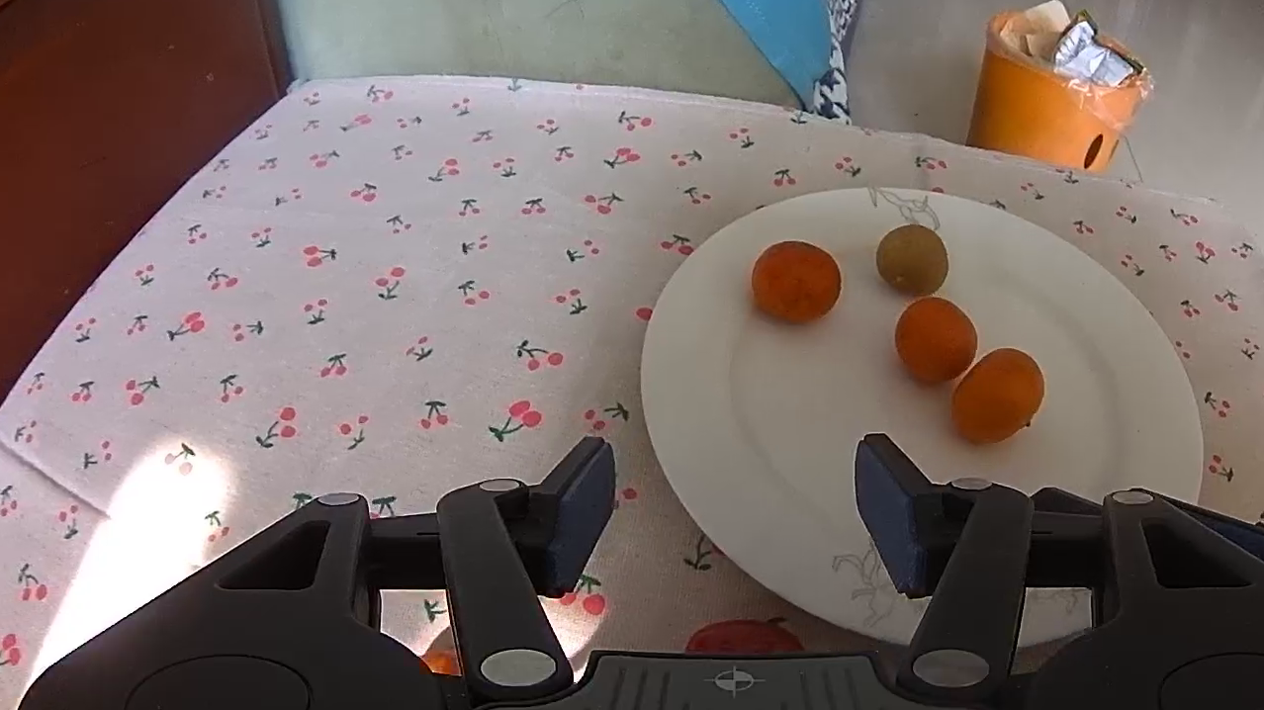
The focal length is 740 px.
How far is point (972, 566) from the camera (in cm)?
7.9
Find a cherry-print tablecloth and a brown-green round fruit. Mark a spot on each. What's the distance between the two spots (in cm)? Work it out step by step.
Cherry-print tablecloth: pixel (341, 304), depth ≈ 26.4 cm
Brown-green round fruit: pixel (912, 259), depth ≈ 28.1 cm
Gap across the image ≈ 22.5 cm
Depth gap = 28.1 - 26.4 = 1.7 cm
Total distance = √(gap across the image² + depth gap²) = √(22.5² + 1.7²) = 22.6 cm
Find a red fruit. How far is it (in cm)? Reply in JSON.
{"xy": [742, 635], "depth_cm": 17.7}
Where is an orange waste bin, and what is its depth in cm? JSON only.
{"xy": [1053, 106], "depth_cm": 70.6}
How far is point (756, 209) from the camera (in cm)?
33.5
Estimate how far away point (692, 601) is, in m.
0.197
